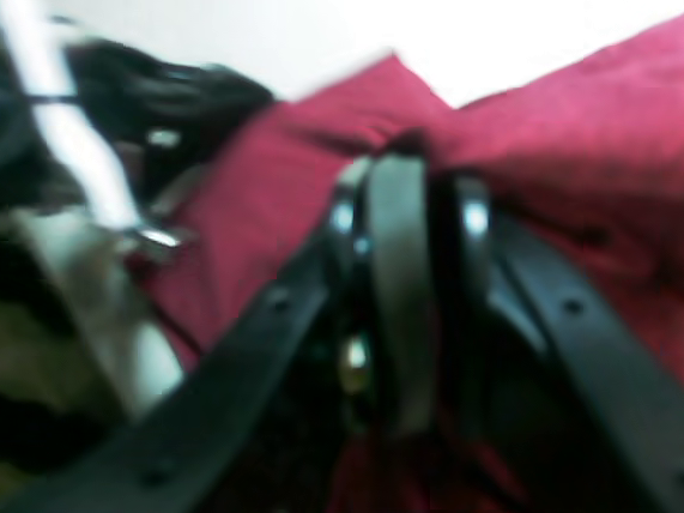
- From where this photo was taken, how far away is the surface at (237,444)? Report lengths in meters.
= 0.064
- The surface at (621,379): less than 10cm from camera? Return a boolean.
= True
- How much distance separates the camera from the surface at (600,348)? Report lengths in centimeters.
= 7.1
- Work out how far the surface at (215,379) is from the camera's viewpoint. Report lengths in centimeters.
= 7.4
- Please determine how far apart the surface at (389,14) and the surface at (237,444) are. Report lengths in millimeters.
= 293
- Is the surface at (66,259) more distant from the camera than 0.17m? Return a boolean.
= True
